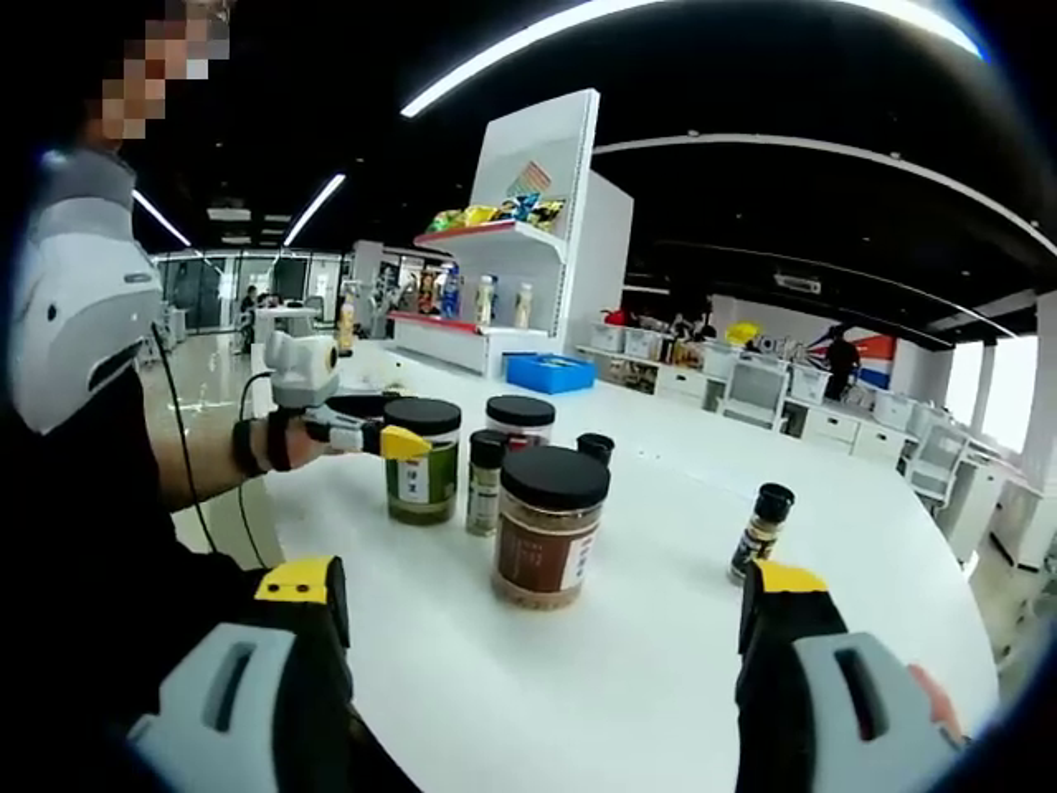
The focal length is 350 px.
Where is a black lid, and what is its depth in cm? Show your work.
Position in the image: (552, 478)
Edges: (502, 469), (608, 487)
Apparent size = √((608 − 502)² + (487 − 469)²) = 108 px
True size ≈ 7.7 cm
Distance from the camera = focal length × true size ÷ apparent size = 350 × 7.7 ÷ 108 = 25.0 cm
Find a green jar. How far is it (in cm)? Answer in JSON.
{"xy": [420, 486], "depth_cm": 33.3}
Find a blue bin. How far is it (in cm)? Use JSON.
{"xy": [540, 372], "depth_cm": 104.7}
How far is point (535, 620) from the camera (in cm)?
24.3
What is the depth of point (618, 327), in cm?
284.6
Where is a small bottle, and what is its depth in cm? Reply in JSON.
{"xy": [777, 499], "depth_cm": 26.7}
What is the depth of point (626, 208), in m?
3.469
